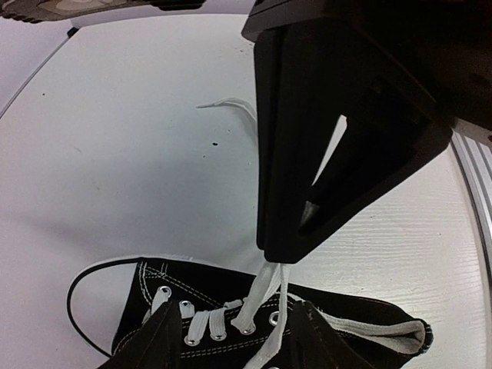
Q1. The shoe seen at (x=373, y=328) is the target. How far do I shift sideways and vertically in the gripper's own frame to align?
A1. 3.2 in right, then 1.9 in down

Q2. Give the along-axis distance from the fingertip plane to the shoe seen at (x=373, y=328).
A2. about 0.6 in

